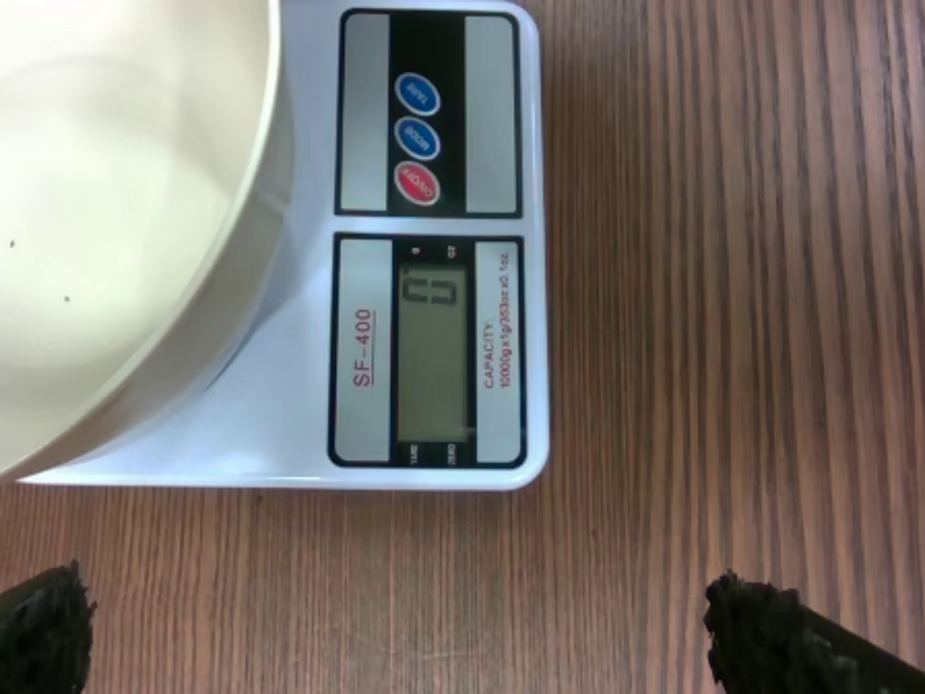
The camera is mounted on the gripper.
Q: What's the physical length of the display located at (x=430, y=286) in centimetres? Number only.
A: 5.1
